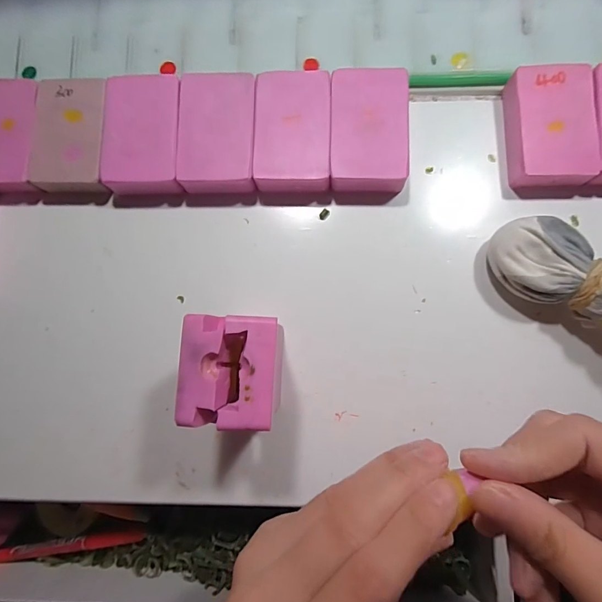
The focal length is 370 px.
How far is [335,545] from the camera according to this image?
0.420 ft

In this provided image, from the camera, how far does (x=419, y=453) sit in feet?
0.482

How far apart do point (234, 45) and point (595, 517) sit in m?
0.315

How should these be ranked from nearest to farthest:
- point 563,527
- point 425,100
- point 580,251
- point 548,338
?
point 563,527
point 580,251
point 548,338
point 425,100

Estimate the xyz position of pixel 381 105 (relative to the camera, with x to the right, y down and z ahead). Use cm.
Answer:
(4.9, -11.8, 22.3)

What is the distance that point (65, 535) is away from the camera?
0.972 feet

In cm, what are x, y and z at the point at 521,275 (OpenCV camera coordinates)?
(12.2, -1.4, 20.1)

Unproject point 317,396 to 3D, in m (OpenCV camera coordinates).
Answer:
(0.010, 0.057, 0.222)

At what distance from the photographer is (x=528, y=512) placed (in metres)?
0.126

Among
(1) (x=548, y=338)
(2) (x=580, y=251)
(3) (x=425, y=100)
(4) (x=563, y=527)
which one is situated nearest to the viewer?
(4) (x=563, y=527)

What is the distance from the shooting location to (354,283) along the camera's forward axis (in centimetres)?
23.1

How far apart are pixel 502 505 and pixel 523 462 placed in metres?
0.017

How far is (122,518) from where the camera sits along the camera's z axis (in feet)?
0.950

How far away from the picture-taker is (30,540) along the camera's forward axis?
31.5 cm

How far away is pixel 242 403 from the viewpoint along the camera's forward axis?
0.157 meters

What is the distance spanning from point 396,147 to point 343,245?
0.065 meters

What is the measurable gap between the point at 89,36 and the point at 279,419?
28.0 cm

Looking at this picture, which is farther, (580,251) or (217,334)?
(580,251)

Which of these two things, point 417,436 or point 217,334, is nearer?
point 217,334

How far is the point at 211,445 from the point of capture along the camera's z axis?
0.733ft

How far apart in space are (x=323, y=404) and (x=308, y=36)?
23.7cm

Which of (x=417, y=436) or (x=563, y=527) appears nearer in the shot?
(x=563, y=527)

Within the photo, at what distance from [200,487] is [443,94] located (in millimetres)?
293
